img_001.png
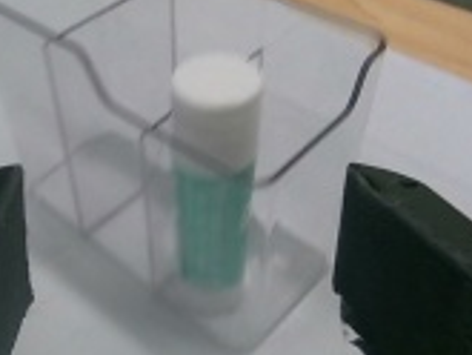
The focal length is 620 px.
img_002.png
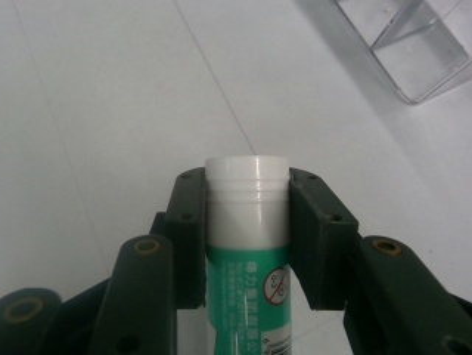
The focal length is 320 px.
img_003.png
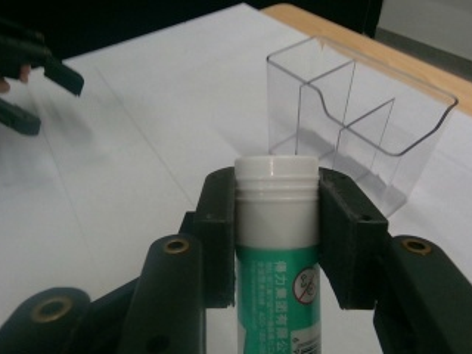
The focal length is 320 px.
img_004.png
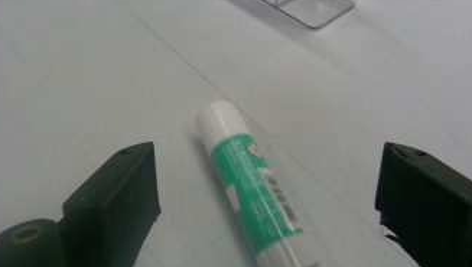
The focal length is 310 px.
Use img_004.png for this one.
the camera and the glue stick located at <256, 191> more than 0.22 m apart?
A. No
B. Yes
A
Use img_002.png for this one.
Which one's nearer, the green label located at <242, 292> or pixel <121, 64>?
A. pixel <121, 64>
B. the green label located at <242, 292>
B
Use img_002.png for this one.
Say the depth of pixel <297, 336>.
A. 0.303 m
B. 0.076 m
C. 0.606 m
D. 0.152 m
D
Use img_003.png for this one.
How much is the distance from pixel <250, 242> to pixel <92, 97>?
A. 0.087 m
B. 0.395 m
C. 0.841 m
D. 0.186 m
B
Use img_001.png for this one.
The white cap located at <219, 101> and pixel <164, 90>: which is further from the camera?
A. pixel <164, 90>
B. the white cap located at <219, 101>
A
